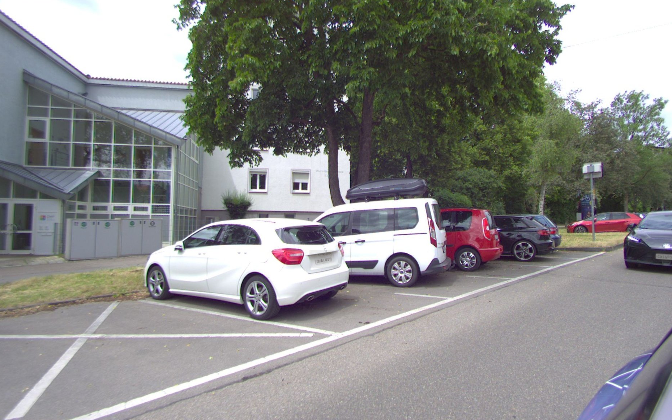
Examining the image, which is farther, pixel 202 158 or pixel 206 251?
pixel 202 158

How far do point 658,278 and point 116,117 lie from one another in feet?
64.5

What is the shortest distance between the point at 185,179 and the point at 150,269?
504 inches

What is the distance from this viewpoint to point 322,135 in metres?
15.6

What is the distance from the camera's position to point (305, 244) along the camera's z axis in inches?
209

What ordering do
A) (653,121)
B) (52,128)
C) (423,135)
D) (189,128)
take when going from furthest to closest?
(653,121) > (52,128) > (423,135) > (189,128)

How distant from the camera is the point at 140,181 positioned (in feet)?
65.4

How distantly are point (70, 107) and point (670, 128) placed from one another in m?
54.0

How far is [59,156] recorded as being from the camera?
60.5ft

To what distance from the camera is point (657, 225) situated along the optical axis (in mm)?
10655

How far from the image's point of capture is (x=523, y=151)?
35210mm

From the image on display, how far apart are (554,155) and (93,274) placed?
19.0m

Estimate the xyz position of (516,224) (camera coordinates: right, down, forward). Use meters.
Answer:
(5.61, 0.42, 11.27)

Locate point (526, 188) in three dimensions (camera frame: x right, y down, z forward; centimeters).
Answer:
(1747, -194, 3322)

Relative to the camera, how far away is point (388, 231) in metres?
7.58

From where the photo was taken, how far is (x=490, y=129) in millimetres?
33702

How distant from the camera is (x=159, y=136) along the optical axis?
16694 mm

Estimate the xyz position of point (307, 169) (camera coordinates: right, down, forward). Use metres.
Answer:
(-1.89, -2.56, 23.47)

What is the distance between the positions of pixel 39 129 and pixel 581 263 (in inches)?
889

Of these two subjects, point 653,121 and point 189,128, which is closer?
point 189,128

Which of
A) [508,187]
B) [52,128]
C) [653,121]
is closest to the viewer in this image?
[52,128]

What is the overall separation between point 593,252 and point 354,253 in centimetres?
1012

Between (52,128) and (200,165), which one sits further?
(200,165)
